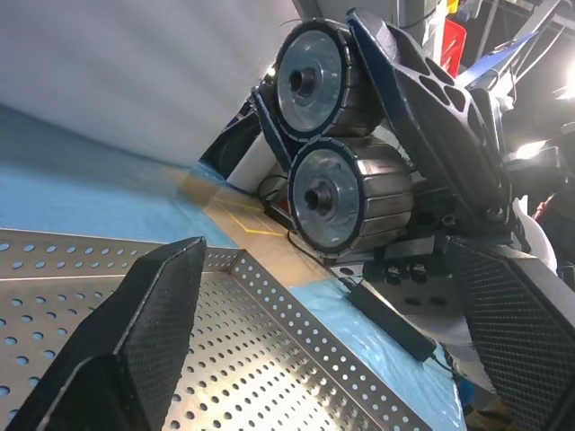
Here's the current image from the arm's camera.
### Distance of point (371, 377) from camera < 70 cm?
Yes

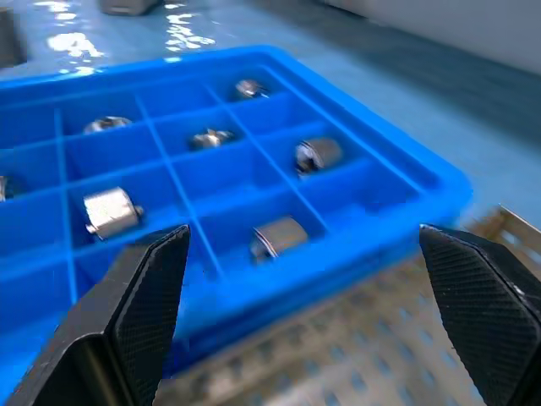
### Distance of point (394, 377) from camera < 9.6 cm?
No

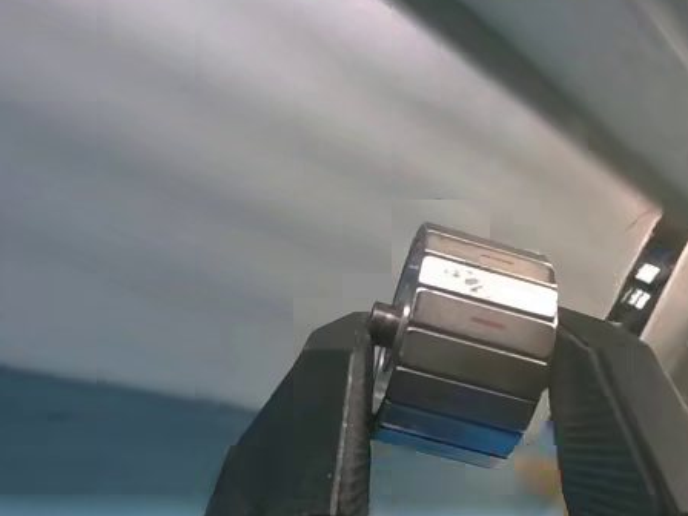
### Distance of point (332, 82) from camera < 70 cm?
Yes

